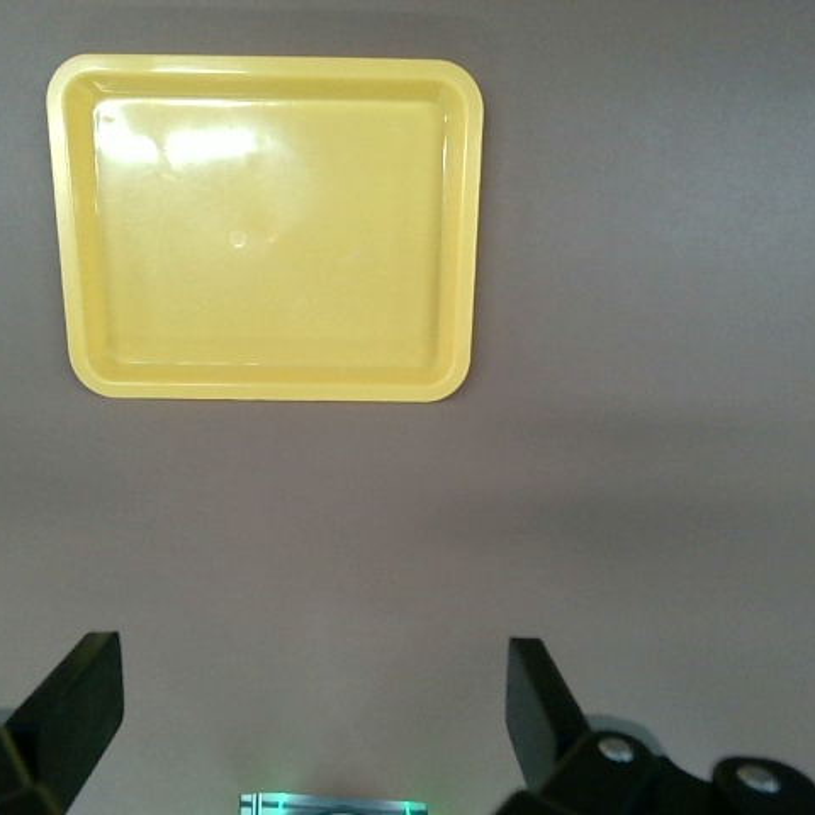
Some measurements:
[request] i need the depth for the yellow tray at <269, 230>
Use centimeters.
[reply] The depth is 55.0 centimeters.
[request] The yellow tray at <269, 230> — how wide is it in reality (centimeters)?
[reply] Approximately 33.7 centimeters.
